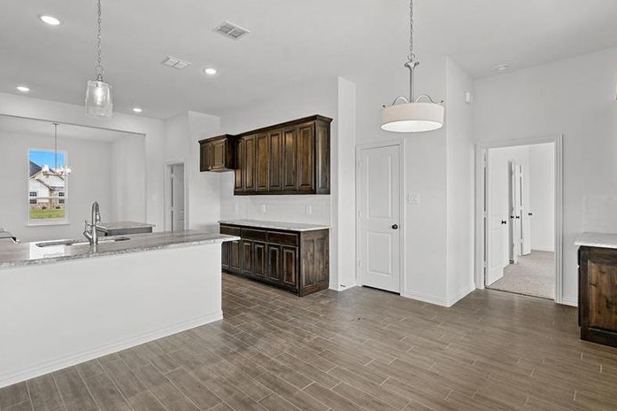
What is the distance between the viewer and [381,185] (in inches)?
198

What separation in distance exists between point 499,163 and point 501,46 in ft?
7.71

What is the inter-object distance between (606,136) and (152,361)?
17.1ft

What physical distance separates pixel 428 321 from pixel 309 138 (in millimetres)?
2715

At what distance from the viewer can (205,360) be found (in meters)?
2.90

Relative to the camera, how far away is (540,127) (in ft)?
15.1

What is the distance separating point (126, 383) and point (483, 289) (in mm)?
4609

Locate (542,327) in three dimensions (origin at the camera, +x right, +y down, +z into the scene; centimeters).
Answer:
(235, 122, 377)

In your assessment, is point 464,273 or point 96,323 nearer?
point 96,323

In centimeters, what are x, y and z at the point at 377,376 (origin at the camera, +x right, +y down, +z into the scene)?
(51, 127, 272)

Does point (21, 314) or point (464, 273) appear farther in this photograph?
point (464, 273)

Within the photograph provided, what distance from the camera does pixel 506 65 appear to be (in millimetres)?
4549

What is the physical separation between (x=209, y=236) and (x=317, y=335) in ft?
4.94

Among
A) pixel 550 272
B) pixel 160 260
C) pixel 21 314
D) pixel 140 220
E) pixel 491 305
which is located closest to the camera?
pixel 21 314

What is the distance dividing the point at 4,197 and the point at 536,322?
1085 centimetres

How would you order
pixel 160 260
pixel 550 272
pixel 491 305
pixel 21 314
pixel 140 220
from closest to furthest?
pixel 21 314, pixel 160 260, pixel 491 305, pixel 550 272, pixel 140 220

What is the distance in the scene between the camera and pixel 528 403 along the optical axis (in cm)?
241

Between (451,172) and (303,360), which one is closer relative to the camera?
(303,360)

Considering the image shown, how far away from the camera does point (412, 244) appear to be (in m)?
4.72

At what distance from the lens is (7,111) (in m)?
5.52

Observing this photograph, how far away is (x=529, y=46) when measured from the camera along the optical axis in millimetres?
4020

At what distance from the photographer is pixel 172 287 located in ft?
11.2

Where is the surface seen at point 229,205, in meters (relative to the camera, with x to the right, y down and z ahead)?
(-1.57, -0.01, 6.92)
